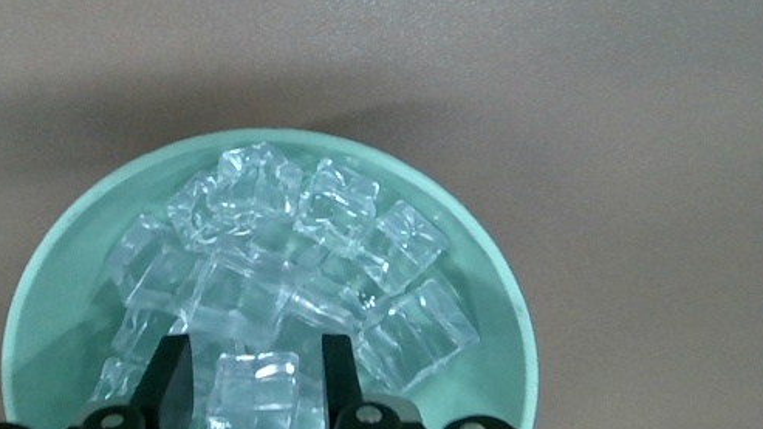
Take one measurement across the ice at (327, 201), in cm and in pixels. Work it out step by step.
Actual size ≈ 2.1 cm
Endpoints: (305, 190), (369, 224)
Size in the image = √((369 - 305)² + (224 - 190)²) = 72 px
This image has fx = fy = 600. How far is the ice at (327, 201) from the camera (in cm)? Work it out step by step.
Distance = focal length × actual size / size in the image = 600 × 2.1 / 72 = 17.5 cm
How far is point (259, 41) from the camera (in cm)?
19.0
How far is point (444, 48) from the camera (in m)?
0.19
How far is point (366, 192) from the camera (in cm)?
17.1
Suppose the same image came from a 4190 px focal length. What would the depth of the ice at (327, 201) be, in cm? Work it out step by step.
Distance = focal length × actual size / size in the image = 4190 × 2.1 / 72 = 122.2 cm
